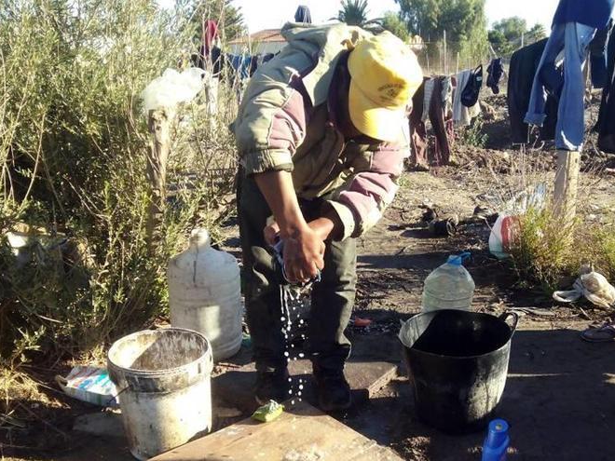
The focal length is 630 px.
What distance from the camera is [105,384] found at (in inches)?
126

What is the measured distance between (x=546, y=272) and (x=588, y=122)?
751 cm

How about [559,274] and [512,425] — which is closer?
[512,425]

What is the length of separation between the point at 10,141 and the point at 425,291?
2557 millimetres

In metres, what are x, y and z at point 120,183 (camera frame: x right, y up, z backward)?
(-1.04, 0.26, -3.57)

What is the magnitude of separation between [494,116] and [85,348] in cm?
1276

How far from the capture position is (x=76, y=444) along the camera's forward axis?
291 cm

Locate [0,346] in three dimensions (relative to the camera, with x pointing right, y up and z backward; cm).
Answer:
(-157, -60, -333)

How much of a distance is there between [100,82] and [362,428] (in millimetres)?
2367

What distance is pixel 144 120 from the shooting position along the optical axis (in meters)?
3.61

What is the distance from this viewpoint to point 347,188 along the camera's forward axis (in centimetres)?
251

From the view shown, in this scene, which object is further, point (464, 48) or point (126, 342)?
point (464, 48)

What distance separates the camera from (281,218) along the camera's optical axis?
2233 millimetres

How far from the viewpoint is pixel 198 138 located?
4227 millimetres

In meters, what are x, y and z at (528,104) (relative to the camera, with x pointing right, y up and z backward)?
(2.01, 1.14, -5.59)

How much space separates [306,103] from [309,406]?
1377 millimetres

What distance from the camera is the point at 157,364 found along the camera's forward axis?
9.63ft

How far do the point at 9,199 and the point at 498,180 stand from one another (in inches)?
153

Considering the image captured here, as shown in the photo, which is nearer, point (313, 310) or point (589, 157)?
point (313, 310)

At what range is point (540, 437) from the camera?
2.85m

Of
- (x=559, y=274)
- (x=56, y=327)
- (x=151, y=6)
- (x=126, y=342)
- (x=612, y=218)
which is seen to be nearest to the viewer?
(x=126, y=342)

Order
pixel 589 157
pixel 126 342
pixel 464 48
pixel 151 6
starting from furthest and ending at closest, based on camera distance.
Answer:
pixel 464 48 > pixel 589 157 > pixel 151 6 > pixel 126 342

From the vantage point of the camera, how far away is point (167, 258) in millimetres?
3700
